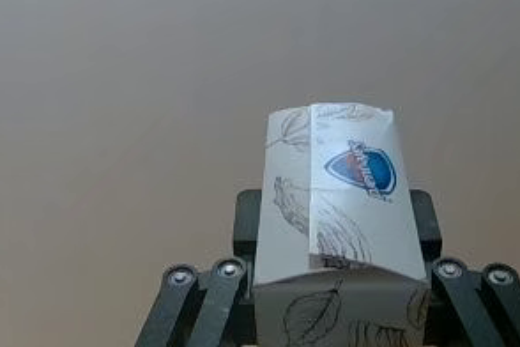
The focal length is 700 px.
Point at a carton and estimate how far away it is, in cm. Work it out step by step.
Position in the image: (338, 262)
Opposite edges: (258, 235), (415, 229)
Size in pixels = sqrt((415 - 258)^2 + (235 - 229)^2) = 157 px
True size: about 3.4 cm
Distance from the camera = focal length * true size / size in pixels = 700 * 3.4 / 157 = 15.2 cm
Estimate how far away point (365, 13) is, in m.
0.458
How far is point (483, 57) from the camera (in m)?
0.443
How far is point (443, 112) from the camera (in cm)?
44.7
